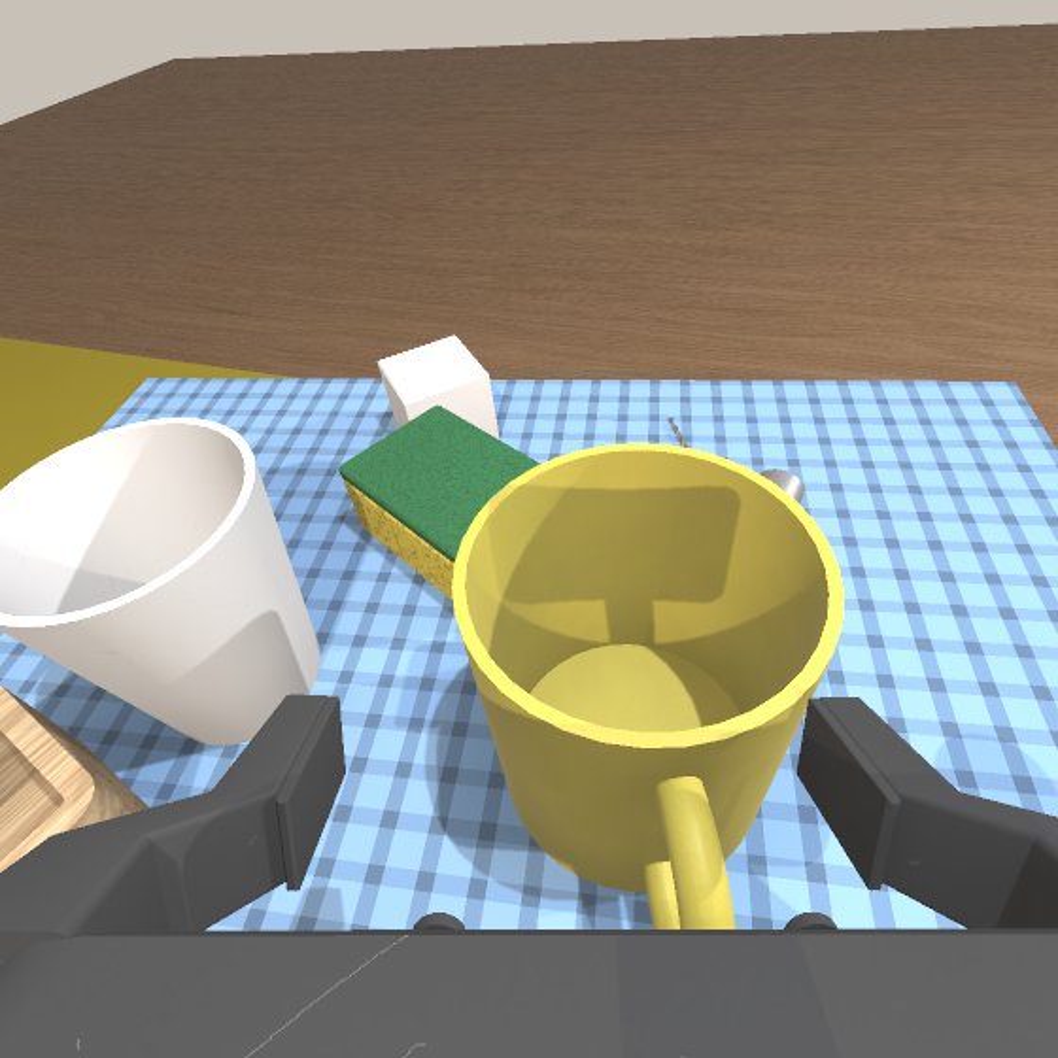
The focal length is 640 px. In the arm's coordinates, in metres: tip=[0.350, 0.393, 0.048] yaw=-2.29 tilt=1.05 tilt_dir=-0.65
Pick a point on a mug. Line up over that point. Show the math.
Mug: pixel (645, 645)
Spot straight below the gripper: (588, 889)
Error right in the image ≈ 0.027 m
Error up in the image ≈ 0.080 m
Image right, in the arm's axes = (cos(yaw), sin(yaw)) = (cos(-2.29), sin(-2.29)) = (-0.659, -0.752)
Image up, in the arm's axes = (-sin(yaw), cos(yaw)) = (0.752, -0.659)
Move = error right * image right + error up * image up = 0.027 * (-0.659, -0.752) + 0.080 * (0.752, -0.659) = (0.042, -0.073) m
Target = tip + move = (0.350, 0.393) + (0.042, -0.073) = (0.392, 0.320) m
Length of the move = sqrt(0.042^2 + (-0.073)^2) = 0.084 m
Lined up before the move (within 0.02 m)? 0.084 >= 0.02, so no
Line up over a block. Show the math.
Block: pixel (439, 384)
Spot straight below the gripper: (588, 889)
Error right in the image ≈ -0.057 m
Error up in the image ≈ 0.204 m
Image right, in the arm's axes = (cos(yaw), sin(yaw)) = (cos(-2.29), sin(-2.29)) = (-0.659, -0.752)
Image up, in the arm's axes = (-sin(yaw), cos(yaw)) = (0.752, -0.659)
Move = error right * image right + error up * image up = -0.057 * (-0.659, -0.752) + 0.204 * (0.752, -0.659) = (0.191, -0.092) m
Target = tip + move = (0.350, 0.393) + (0.191, -0.092) = (0.541, 0.301) m
Length of the move = sqrt(0.191^2 + (-0.092)^2) = 0.212 m
Lined up before the move (within 0.02 m)? 0.212 >= 0.02, so no
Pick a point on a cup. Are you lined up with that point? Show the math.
Cup: pixel (129, 533)
Spot straight below the gripper: (588, 889)
Error right in the image ≈ -0.154 m
Error up in the image ≈ 0.102 m
Image right, in the arm's axes = (cos(yaw), sin(yaw)) = (cos(-2.29), sin(-2.29)) = (-0.659, -0.752)
Image up, in the arm's axes = (-sin(yaw), cos(yaw)) = (0.752, -0.659)
Move = error right * image right + error up * image up = -0.154 * (-0.659, -0.752) + 0.102 * (0.752, -0.659) = (0.178, 0.049) m
Target = tip + move = (0.350, 0.393) + (0.178, 0.049) = (0.528, 0.442) m
Length of the move = sqrt(0.178^2 + 0.049^2) = 0.185 m
Lined up (within 0.02 m)? 0.185 >= 0.02, so no
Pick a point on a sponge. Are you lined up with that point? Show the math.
Sponge: pixel (429, 488)
Spot straight below the gripper: (588, 889)
Error right in the image ≈ -0.055 m
Error up in the image ≈ 0.138 m
Image right, in the arm's axes = (cos(yaw), sin(yaw)) = (cos(-2.29), sin(-2.29)) = (-0.659, -0.752)
Image up, in the arm's axes = (-sin(yaw), cos(yaw)) = (0.752, -0.659)
Move = error right * image right + error up * image up = -0.055 * (-0.659, -0.752) + 0.138 * (0.752, -0.659) = (0.140, -0.050) m
Target = tip + move = (0.350, 0.393) + (0.140, -0.050) = (0.490, 0.343) m
Length of the move = sqrt(0.140^2 + (-0.050)^2) = 0.149 m
Lined up (within 0.02 m)? 0.149 >= 0.02, so no
